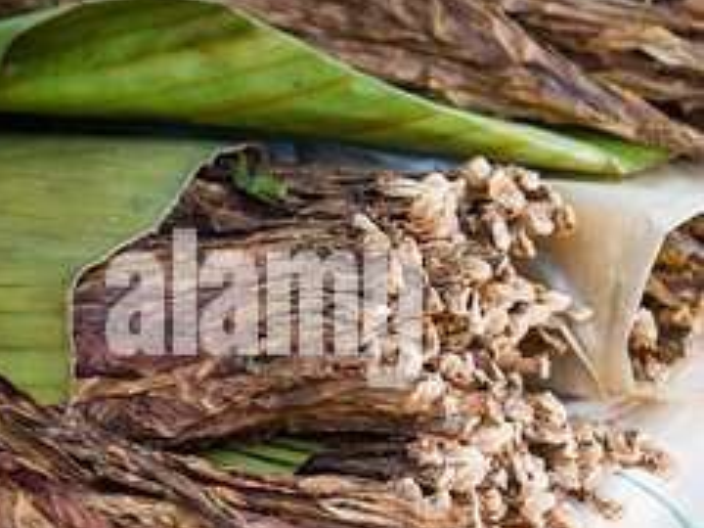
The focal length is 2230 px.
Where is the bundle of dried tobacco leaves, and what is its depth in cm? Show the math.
Location: (297, 256)
Edge pixels: (74, 344), (567, 233)
Apparent size = √((567 - 74)² + (344 - 233)²) = 505 px
Physical size ≈ 24.0 cm
Depth = focal length · physical size / apparent size = 2230 · 24.0 / 505 = 106.0 cm
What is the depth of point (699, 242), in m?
1.174
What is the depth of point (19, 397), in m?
1.028
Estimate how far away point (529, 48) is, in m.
1.162
